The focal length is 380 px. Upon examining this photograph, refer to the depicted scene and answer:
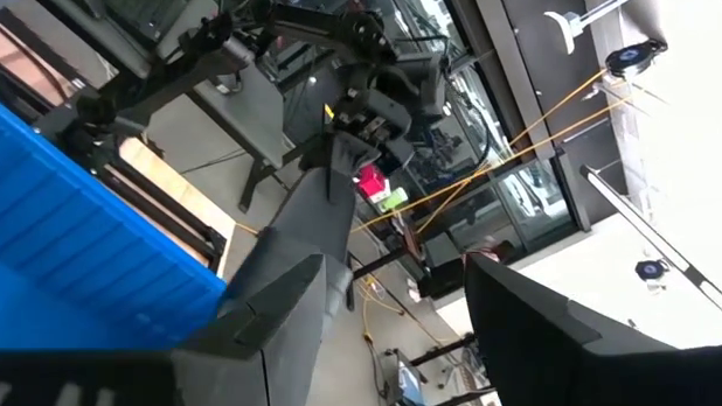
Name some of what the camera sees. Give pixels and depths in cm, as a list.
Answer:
- blue bin (77,250): 51.8 cm

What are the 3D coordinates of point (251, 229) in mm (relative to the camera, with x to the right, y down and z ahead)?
(-790, 191, 2743)

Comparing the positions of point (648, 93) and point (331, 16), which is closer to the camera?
point (331, 16)

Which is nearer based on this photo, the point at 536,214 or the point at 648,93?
the point at 648,93

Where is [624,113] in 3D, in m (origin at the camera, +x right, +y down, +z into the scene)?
(2.744, -0.930, 3.874)

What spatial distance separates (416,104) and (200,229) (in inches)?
25.27

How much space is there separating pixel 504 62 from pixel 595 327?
4.209 m

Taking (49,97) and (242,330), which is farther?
(49,97)

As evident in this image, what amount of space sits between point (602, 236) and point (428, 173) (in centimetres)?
268.1

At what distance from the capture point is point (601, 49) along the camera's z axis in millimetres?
3582

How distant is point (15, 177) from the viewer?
45.8cm

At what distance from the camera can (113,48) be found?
875mm

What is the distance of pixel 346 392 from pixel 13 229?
8.752 feet

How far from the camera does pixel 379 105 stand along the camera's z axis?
18.84 inches

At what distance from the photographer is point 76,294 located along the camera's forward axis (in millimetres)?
561

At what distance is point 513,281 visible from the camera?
8.4cm

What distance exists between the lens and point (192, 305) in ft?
1.944

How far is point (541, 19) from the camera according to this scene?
3602mm
